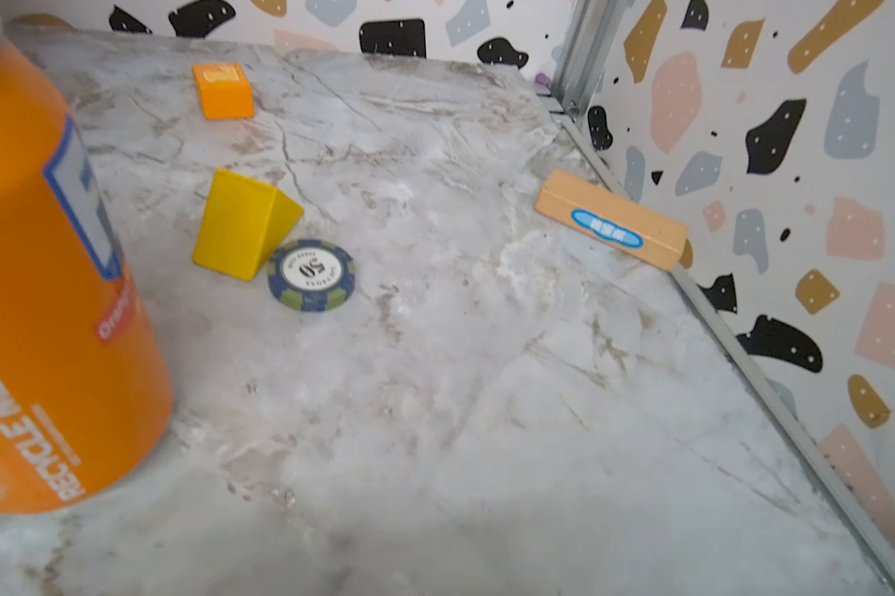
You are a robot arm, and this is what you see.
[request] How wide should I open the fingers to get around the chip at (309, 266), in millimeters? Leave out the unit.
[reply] 39
